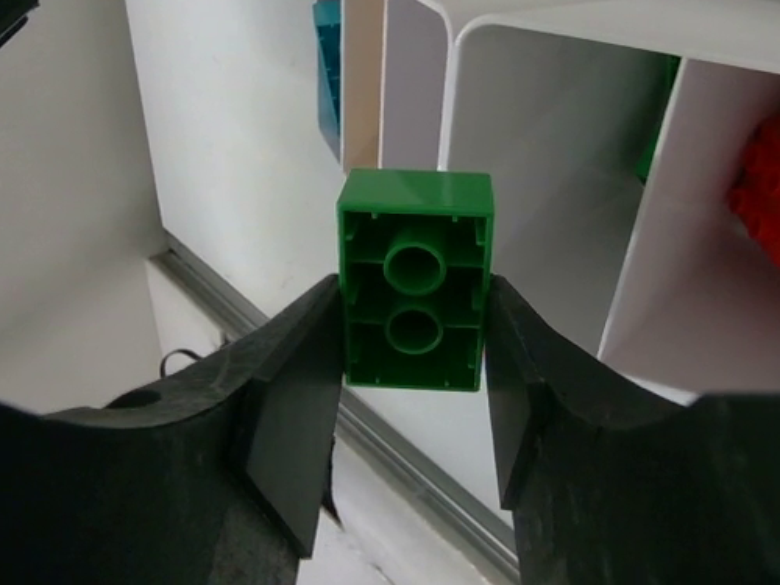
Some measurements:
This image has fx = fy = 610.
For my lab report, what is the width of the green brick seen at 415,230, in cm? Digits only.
3.1
